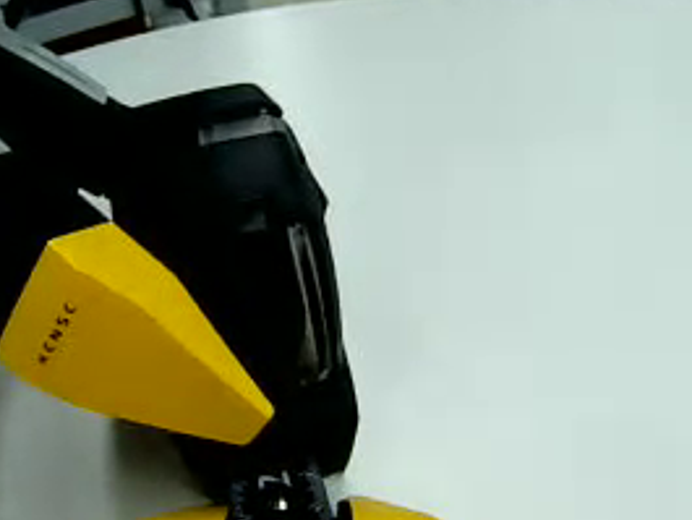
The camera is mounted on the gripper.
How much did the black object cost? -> The photo doesn't show its price, so I can't tell.
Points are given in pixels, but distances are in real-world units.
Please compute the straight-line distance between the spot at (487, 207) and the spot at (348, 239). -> 2.5 inches
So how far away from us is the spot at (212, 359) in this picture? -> 3.9 inches
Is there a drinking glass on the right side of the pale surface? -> No, the right side of the surface is empty.
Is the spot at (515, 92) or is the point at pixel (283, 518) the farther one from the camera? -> The spot at (515, 92)
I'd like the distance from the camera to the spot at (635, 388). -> 6.4 inches
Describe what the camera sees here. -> A bulky black object with angular edges sits on a smooth, pale surface with a curved edge. Yellow gripper parts, one with dark lettering on it, reach in from the left and bottom of the view. Some dark, blurry shapes are visible in the top left corner, and the right side of the surface is empty.
